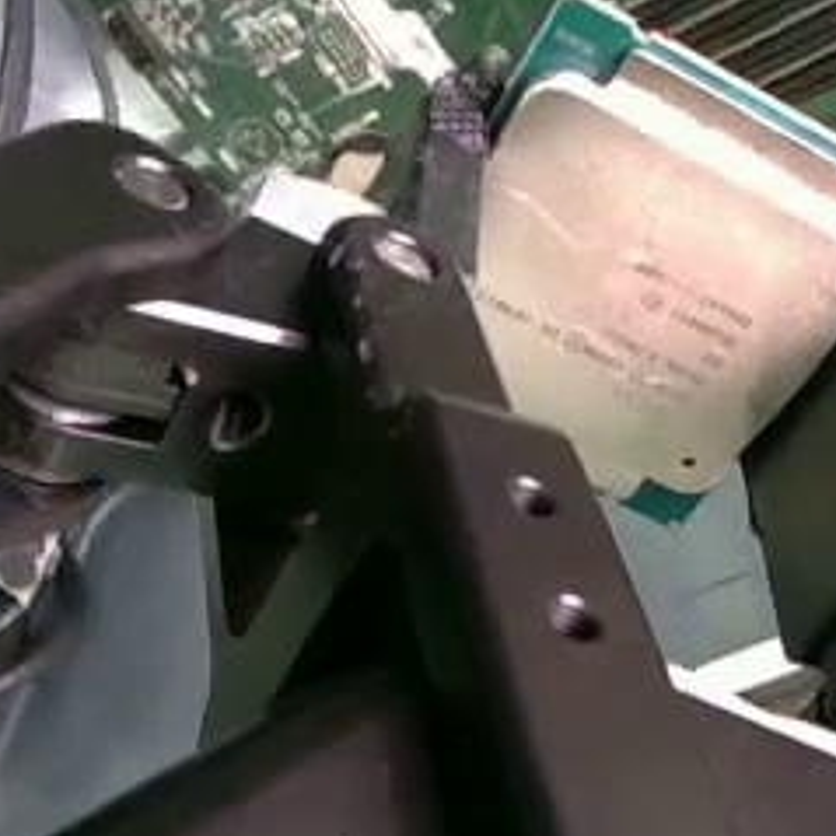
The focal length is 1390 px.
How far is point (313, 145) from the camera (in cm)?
31.7
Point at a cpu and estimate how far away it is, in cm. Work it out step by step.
Location: (659, 306)
Endpoints: (485, 171), (812, 367)
Span in pixels = sqrt((812 - 485)^2 + (367 - 171)^2) = 381 px
Real span ≈ 4.1 cm
Depth = focal length * real span / span in pixels = 1390 * 4.1 / 381 = 15.0 cm
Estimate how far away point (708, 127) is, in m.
0.142
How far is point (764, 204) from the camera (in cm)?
13.9
